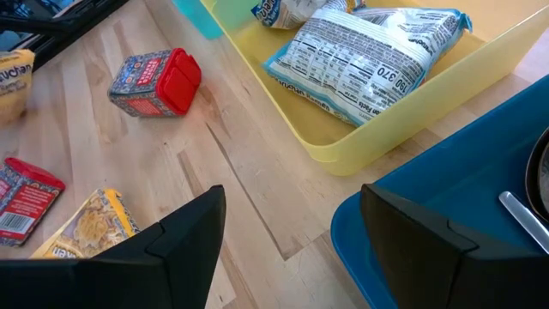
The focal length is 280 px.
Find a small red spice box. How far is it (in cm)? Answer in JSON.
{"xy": [153, 89], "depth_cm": 28.1}
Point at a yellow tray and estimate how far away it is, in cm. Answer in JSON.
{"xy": [486, 54], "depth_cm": 16.0}
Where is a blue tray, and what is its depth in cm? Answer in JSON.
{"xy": [455, 179], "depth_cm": 17.7}
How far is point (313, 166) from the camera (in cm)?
23.0
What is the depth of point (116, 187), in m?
0.301
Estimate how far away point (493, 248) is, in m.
0.062
